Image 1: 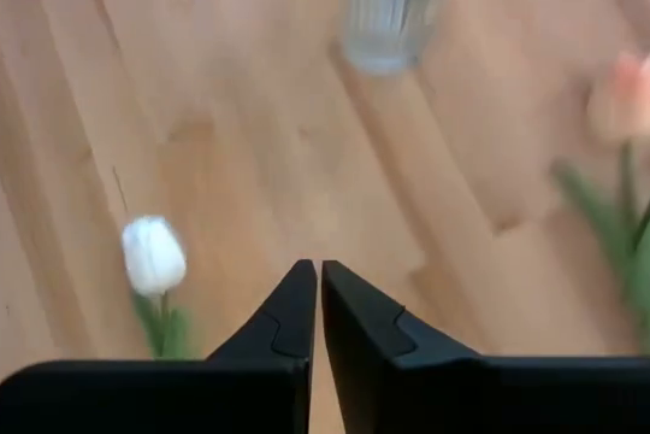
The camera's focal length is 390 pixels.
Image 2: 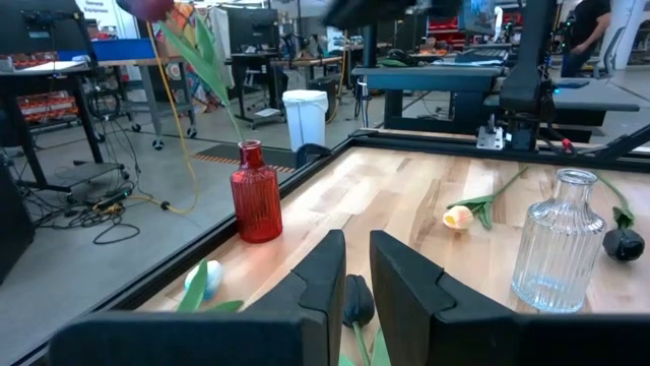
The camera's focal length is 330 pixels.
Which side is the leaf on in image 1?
right
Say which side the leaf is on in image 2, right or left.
left
